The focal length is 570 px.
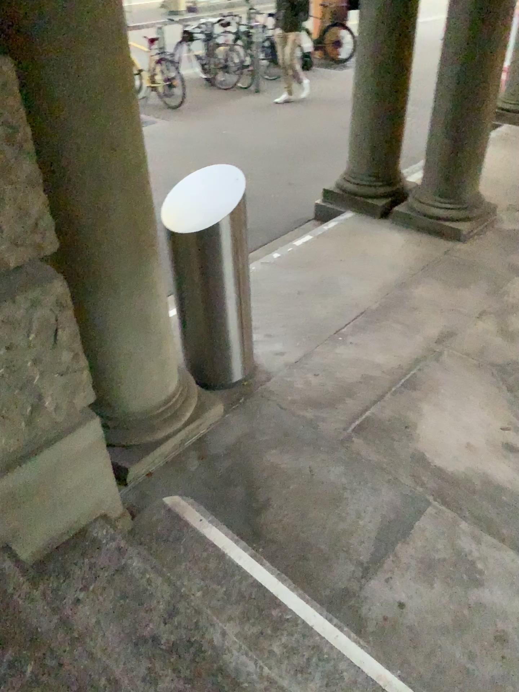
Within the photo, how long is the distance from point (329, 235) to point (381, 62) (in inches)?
50.1

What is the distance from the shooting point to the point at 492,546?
7.17ft

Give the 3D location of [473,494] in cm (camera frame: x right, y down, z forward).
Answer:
(89, 65, 238)

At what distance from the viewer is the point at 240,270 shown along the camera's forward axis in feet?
8.71

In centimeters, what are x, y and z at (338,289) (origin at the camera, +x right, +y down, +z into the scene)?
(52, -32, 373)

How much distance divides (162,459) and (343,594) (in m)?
0.96

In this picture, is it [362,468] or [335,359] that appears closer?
[362,468]

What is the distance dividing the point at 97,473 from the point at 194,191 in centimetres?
129

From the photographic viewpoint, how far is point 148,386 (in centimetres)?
244

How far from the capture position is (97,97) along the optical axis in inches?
68.8

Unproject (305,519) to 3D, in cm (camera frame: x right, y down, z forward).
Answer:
(19, 73, 231)

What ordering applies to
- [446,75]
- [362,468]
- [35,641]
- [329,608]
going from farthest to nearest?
[446,75] > [362,468] > [329,608] > [35,641]

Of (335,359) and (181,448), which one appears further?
(335,359)

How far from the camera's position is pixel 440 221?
169 inches

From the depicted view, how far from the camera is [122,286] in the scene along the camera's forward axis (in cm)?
214

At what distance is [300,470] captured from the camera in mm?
2514

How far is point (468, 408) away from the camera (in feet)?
9.18

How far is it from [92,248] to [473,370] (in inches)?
80.7

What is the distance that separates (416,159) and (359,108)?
62cm

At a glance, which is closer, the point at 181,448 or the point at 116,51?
the point at 116,51

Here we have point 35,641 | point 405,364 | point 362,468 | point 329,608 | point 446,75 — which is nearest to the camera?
point 35,641

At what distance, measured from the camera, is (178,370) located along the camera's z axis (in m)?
2.58

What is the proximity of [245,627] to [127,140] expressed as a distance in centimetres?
161
